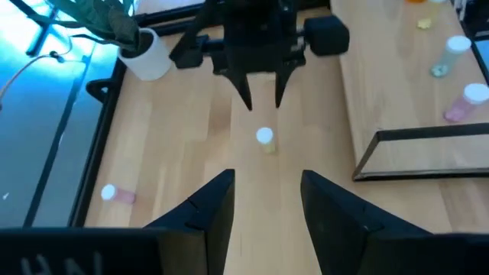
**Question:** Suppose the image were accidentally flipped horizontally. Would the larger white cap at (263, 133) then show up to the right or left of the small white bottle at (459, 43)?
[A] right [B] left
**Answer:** [A]

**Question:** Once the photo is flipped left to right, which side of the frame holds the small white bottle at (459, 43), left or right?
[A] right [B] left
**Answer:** [B]

